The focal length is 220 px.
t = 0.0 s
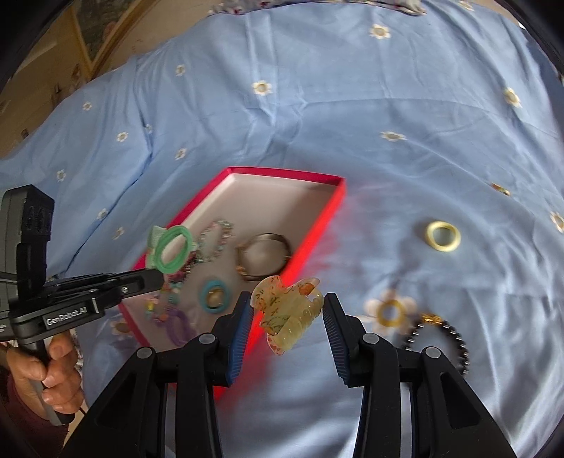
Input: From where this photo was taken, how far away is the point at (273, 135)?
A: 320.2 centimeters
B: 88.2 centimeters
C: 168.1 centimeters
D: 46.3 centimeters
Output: D
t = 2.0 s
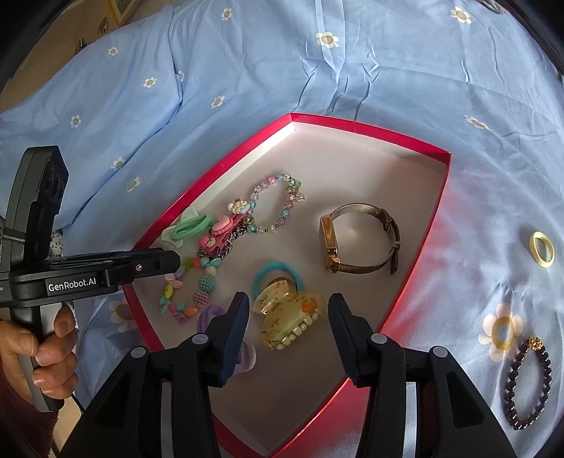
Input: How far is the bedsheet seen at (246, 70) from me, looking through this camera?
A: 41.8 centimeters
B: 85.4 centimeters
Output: A
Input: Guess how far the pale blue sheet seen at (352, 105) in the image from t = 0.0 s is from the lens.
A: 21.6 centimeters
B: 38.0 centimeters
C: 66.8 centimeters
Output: B
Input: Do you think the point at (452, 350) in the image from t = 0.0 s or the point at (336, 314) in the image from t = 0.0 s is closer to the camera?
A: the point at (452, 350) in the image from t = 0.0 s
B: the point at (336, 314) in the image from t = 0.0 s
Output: B
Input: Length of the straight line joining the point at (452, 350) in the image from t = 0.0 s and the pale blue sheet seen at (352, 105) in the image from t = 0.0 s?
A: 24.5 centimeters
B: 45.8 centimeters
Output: B
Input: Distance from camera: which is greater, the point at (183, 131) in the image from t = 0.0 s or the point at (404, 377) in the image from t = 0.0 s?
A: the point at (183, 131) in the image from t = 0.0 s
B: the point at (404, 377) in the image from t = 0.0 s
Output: A
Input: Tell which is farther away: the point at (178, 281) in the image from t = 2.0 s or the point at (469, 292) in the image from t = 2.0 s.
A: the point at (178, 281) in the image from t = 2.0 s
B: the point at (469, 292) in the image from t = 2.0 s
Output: A
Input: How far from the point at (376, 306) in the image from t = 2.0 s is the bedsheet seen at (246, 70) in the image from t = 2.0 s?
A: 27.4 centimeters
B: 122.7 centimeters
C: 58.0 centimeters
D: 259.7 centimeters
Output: C
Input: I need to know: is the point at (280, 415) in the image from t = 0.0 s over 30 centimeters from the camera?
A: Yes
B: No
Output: B
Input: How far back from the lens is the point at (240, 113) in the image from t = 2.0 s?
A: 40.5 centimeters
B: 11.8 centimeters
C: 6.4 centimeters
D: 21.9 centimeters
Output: A
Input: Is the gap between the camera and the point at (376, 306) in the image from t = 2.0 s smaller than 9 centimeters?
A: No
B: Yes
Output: A
